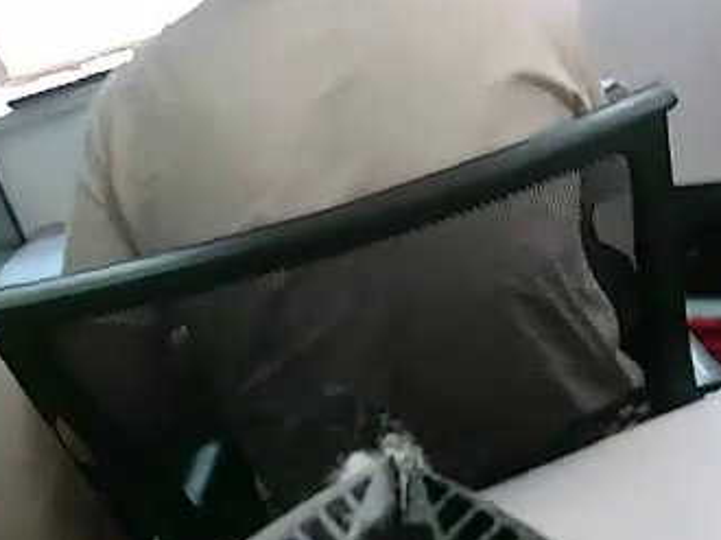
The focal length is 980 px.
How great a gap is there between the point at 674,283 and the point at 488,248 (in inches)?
6.24

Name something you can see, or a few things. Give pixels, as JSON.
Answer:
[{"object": "black mesh chair", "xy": [348, 289]}]

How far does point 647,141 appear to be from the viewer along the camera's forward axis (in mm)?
696

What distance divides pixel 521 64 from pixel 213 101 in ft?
0.76

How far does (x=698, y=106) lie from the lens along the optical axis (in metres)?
2.26

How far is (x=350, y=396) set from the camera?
784mm

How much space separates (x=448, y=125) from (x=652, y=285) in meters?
0.21

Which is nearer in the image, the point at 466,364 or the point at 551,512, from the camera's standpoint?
the point at 551,512

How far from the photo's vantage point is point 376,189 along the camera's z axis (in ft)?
2.37

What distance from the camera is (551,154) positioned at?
2.225 feet

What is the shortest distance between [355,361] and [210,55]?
0.839 feet

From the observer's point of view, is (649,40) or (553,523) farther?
(649,40)

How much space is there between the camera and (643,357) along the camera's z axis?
2.626 feet

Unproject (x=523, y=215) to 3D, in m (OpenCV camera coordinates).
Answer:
(0.123, -0.042, 0.740)

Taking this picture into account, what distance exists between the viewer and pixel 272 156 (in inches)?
28.69

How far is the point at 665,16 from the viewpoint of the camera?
2.21 metres

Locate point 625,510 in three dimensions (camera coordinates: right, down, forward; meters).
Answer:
(0.134, 0.122, 0.487)

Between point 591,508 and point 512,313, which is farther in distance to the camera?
point 512,313
